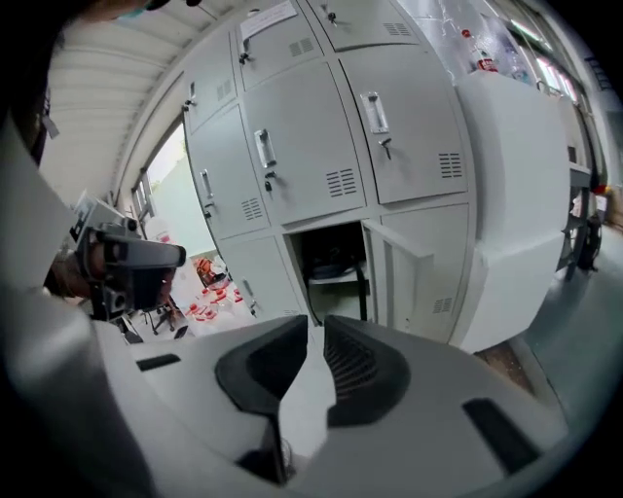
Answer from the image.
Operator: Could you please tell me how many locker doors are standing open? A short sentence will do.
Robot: One locker door is standing open.
Operator: Need depth of the spot near x=331, y=256 from the camera.
Robot: 20.6 inches
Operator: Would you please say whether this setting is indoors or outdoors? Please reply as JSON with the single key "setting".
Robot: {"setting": "indoors"}
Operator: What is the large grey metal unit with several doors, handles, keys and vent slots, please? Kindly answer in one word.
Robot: Lockers
Operator: Is it the surface at x=263, y=252 or the surface at x=208, y=235 that's farther from the camera?
Robot: The surface at x=208, y=235
